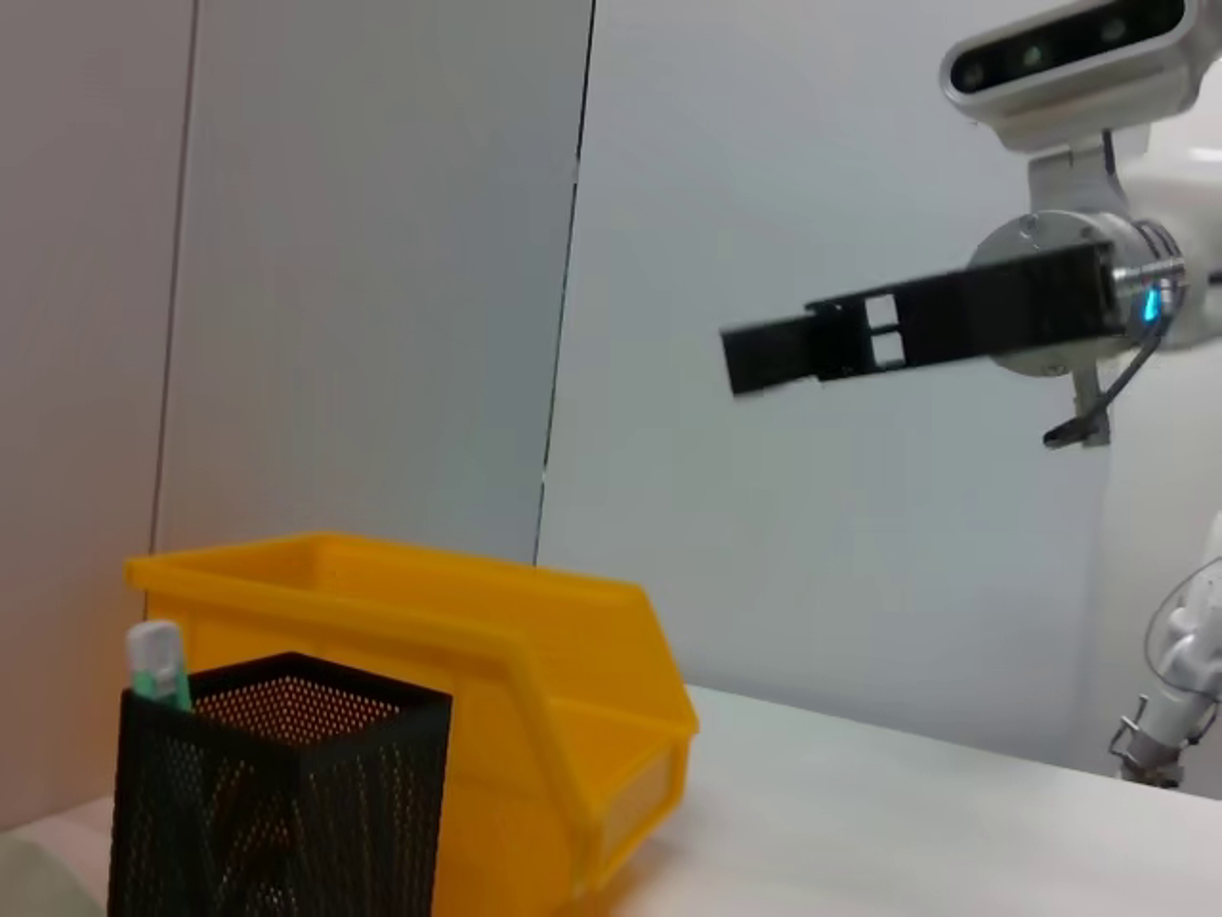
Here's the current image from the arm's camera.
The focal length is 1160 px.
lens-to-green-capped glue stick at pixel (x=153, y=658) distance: 34.9 cm
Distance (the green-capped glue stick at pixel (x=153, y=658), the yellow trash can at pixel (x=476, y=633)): 11.8 cm
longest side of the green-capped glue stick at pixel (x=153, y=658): 2.5 cm
